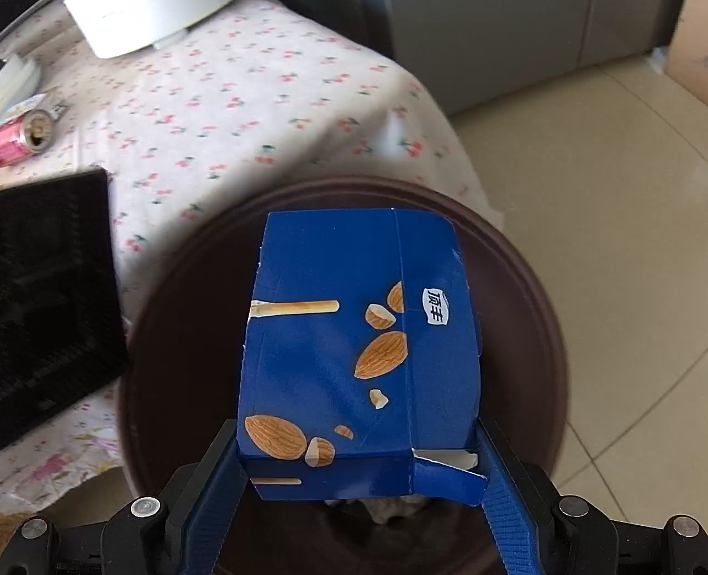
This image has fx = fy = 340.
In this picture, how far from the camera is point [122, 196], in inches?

8.4

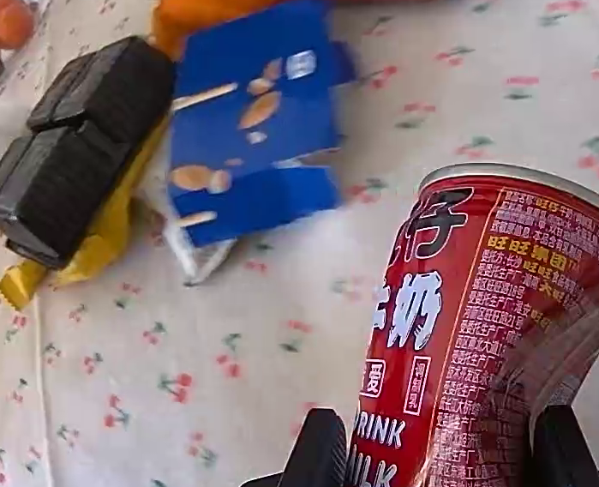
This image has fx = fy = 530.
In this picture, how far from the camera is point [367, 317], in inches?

6.8

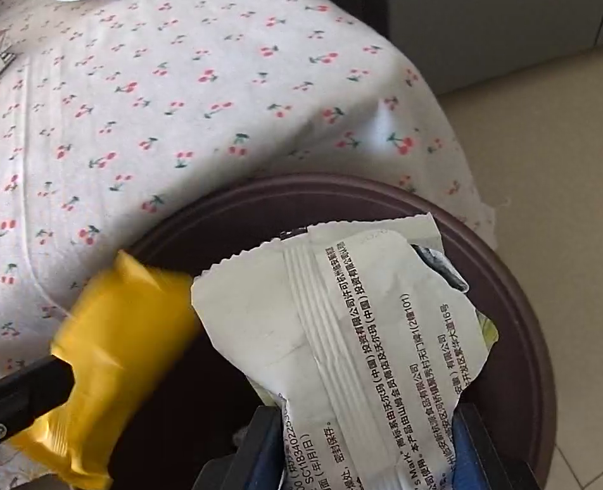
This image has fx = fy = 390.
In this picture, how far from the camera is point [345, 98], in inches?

9.4

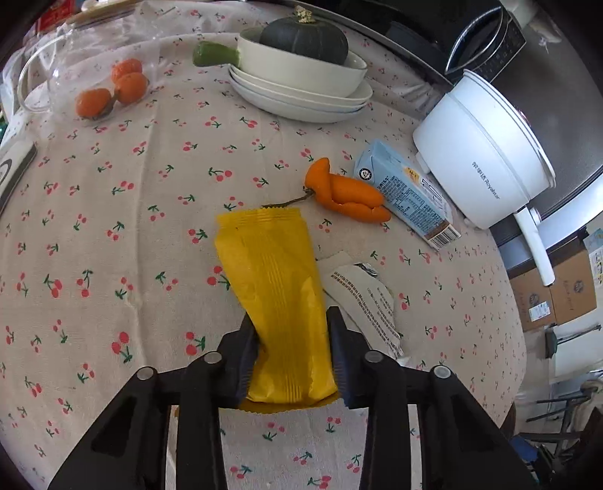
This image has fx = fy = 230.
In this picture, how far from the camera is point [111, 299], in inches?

3.9

